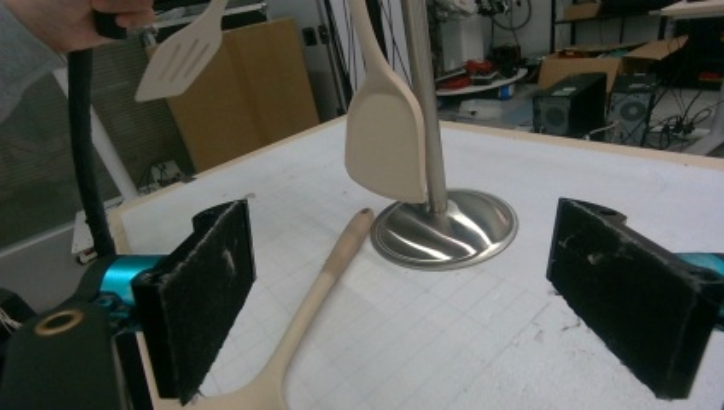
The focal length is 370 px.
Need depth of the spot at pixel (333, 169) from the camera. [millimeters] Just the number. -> 578
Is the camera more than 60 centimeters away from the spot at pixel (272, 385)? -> No
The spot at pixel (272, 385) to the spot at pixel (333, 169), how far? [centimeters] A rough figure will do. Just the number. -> 38
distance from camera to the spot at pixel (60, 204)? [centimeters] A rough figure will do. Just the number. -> 232
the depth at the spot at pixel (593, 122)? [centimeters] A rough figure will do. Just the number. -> 167
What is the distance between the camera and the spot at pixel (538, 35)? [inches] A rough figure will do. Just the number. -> 120
